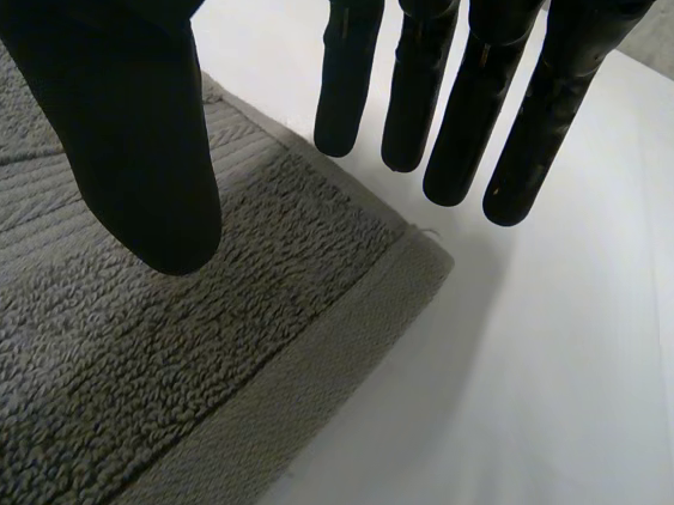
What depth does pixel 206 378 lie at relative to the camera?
4.55 inches

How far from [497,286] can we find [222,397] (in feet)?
0.341

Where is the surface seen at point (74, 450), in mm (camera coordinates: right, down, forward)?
(-54, 41, 98)

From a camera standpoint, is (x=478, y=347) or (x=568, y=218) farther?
(x=568, y=218)

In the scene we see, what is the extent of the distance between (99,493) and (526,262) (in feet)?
0.518

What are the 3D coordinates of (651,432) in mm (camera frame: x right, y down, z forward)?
(101, 58, 148)

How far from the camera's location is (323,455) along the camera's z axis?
11.0 cm

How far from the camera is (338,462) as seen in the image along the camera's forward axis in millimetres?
109

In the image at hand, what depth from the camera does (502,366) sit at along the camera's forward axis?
0.145 metres

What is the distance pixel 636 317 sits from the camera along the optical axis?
185mm

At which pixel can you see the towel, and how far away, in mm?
(115, 358), 113 mm

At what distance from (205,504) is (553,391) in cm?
10.6

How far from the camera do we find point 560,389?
146mm

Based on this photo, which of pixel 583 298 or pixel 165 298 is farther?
pixel 583 298

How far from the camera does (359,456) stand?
111mm

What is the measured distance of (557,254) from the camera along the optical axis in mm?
195

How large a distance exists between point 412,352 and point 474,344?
0.077ft

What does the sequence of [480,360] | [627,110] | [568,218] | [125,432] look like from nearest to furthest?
[125,432]
[480,360]
[568,218]
[627,110]
